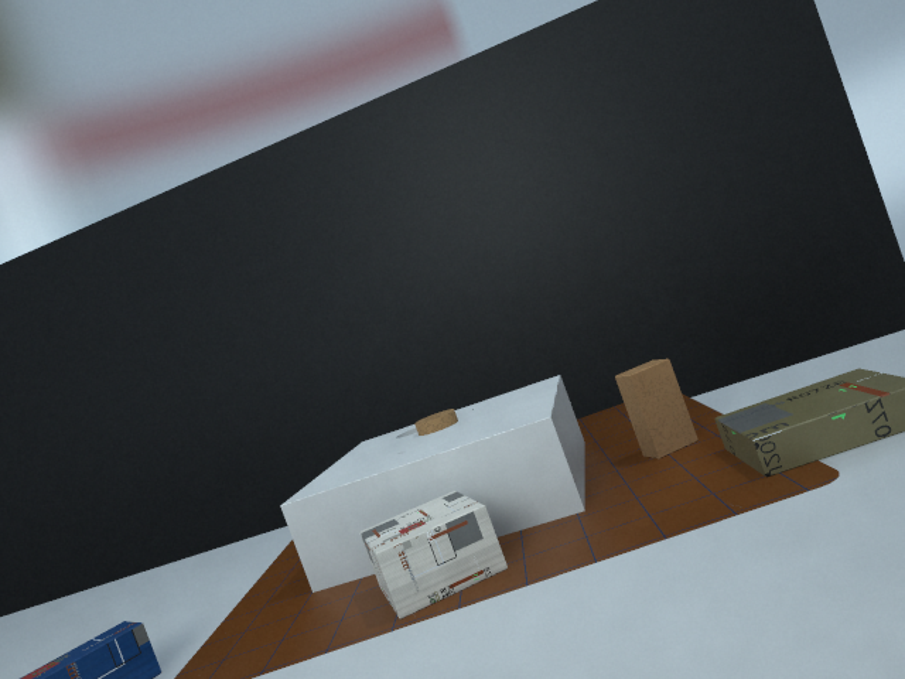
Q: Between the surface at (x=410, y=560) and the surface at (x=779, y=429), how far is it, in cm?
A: 22.4
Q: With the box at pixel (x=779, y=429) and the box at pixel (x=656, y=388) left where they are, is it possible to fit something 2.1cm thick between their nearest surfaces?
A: yep
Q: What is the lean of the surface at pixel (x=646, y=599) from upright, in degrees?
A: 90
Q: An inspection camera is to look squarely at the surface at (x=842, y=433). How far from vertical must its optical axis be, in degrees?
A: 90
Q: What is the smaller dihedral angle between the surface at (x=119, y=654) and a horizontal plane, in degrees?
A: 90
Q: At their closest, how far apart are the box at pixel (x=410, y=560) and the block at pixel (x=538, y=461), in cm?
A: 0.5
